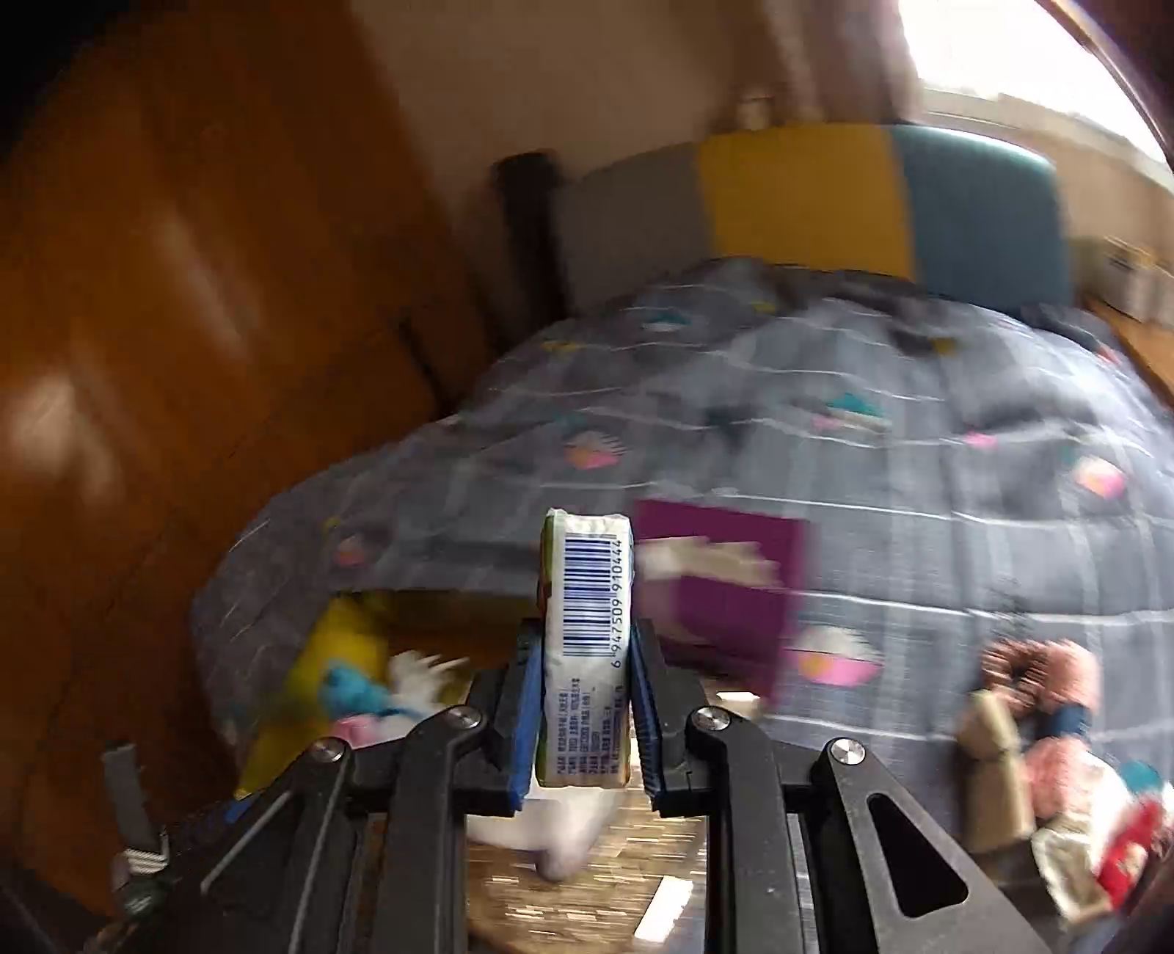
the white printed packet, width 0.8 inches
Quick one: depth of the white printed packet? 4.2 inches
